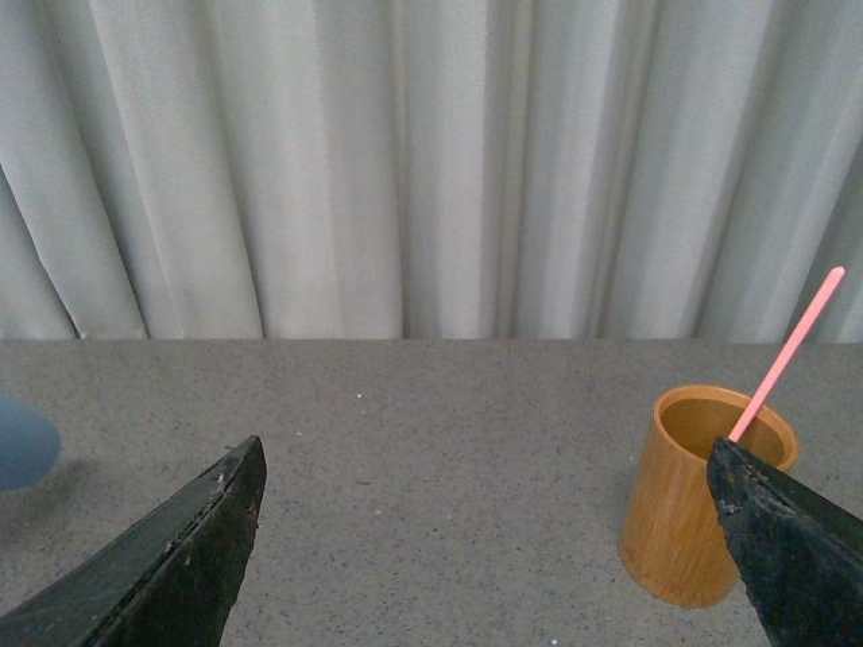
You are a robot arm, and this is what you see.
<question>Which side of the image would the salmon-pink chopstick at <838, 272> move toward on its way to the orange-brown bamboo holder at <676, 556>, the left or the right?
[A] left
[B] right</question>
<answer>A</answer>
<question>With the salmon-pink chopstick at <838, 272> as the fixed target, is the orange-brown bamboo holder at <676, 556> moved down or up in the image?
[A] down
[B] up</question>
<answer>B</answer>
<question>Is advancing the gripper 0.3 metres too little to take its fingertips up to the salmon-pink chopstick at <838, 272>?
[A] No
[B] Yes</question>
<answer>A</answer>
